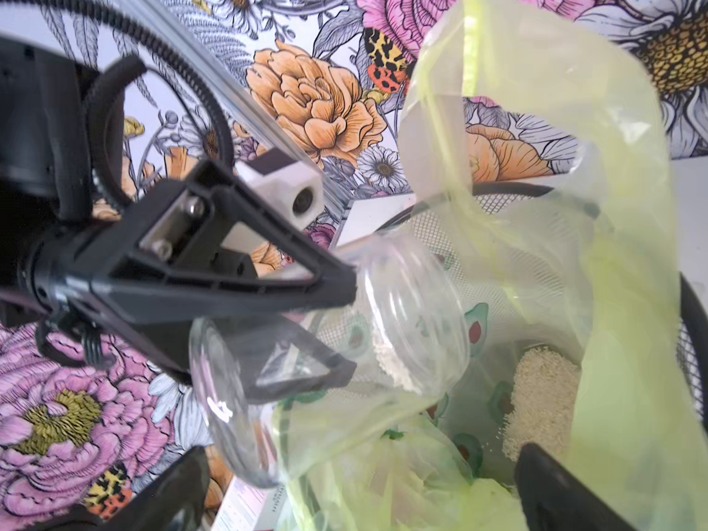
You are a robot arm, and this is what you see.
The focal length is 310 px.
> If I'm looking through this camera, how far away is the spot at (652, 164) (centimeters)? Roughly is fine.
12 cm
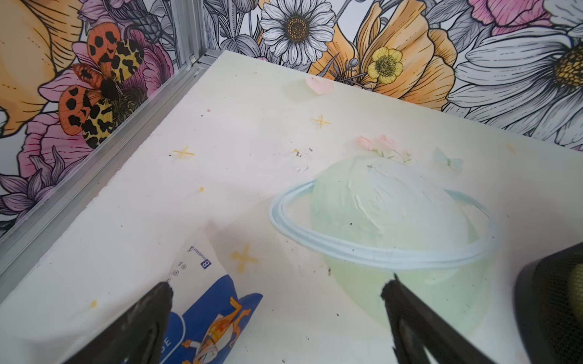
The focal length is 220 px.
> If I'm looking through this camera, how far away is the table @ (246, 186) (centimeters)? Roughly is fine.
25 cm
